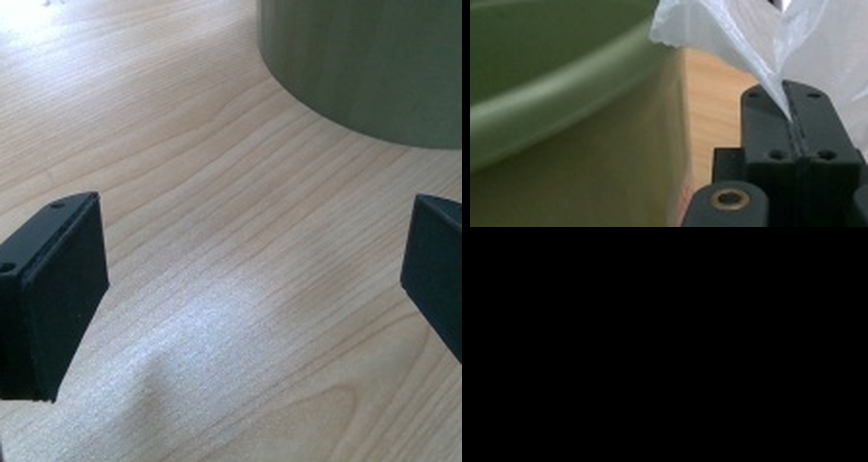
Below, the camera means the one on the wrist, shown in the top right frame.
[INFO] closer: the point at 559,34 or the point at 726,76: point at 559,34
[INFO] depth at the point at 833,159 (mm): 75
[INFO] nearer to lens (the point at 723,100 / the point at 484,203): point at 484,203
[INFO] shallower of the point at 831,140 and the point at 488,47: point at 831,140
